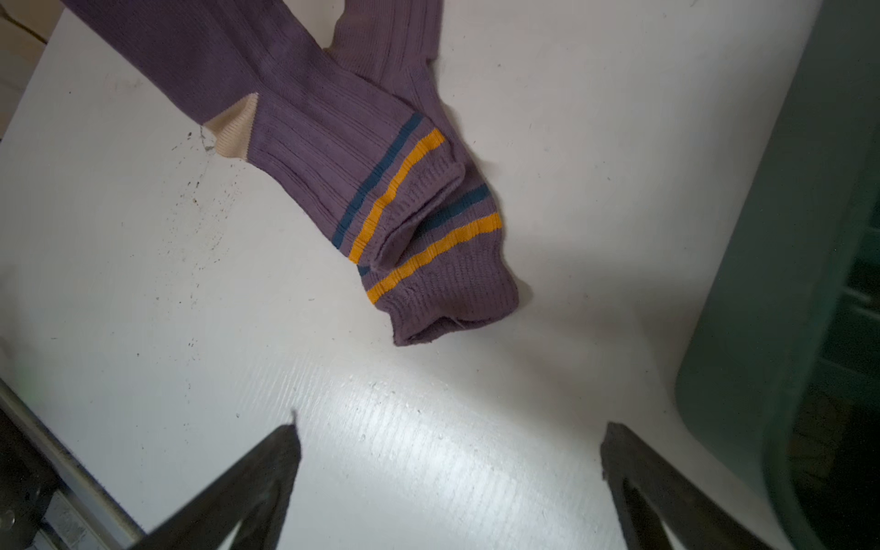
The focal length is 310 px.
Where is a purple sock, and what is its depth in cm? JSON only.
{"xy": [359, 157], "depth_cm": 20.8}
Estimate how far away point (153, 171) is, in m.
0.281
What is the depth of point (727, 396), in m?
0.104
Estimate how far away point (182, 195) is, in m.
0.264
